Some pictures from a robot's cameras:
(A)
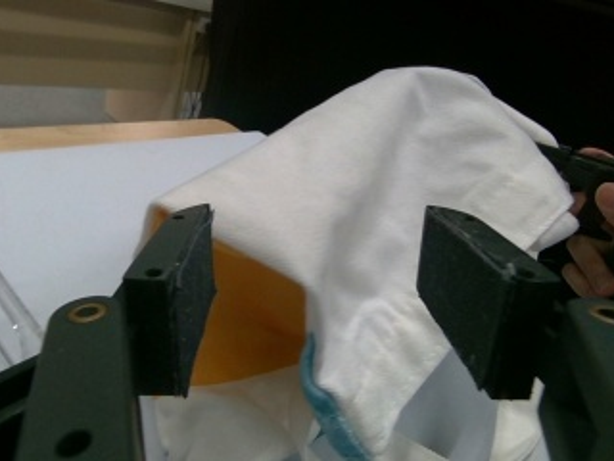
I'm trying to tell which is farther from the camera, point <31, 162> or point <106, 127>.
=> point <106, 127>
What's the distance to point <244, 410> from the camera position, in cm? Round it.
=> ~23 centimeters
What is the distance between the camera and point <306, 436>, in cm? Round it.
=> ~22 centimeters
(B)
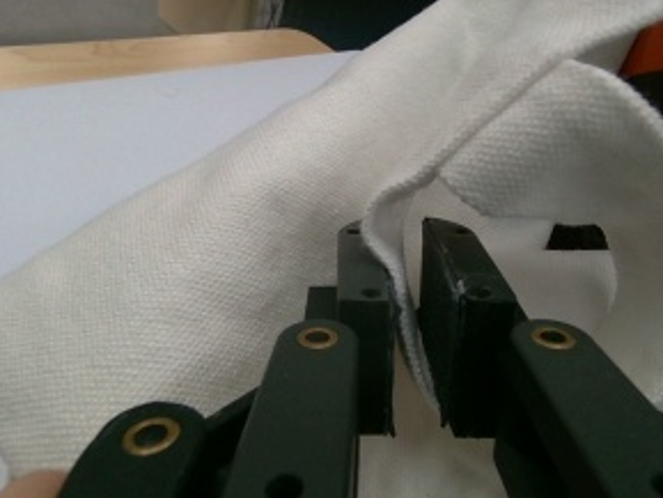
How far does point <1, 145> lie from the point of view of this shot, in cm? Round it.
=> ~25 centimeters
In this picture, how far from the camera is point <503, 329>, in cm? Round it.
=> ~8 centimeters
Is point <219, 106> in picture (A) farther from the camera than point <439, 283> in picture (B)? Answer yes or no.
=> yes
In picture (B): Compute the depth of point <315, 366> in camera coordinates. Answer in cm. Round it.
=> ~7 centimeters
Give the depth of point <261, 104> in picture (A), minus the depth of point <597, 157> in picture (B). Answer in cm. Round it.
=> 151 centimeters
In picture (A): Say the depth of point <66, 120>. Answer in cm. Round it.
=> ~198 centimeters
